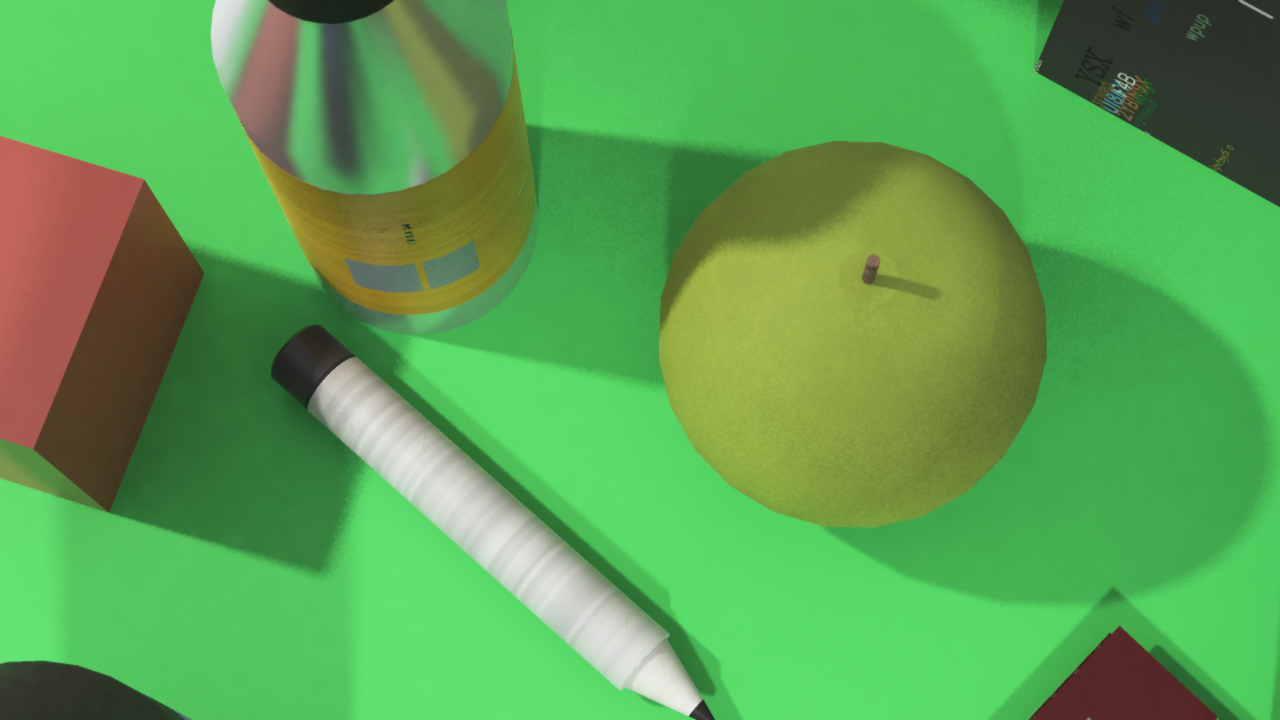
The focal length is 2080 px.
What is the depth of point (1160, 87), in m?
0.460
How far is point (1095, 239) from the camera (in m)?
0.475
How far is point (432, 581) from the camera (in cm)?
45.4
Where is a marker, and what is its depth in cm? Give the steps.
Pixel: (485, 520)
Opposite edges: (474, 559), (523, 505)
Apparent size = sqrt((523 - 474)^2 + (559 - 505)^2) = 73 px
Real size: about 1.5 cm
Distance = focal length * real size / apparent size = 2080 * 1.5 / 73 = 42.7 cm
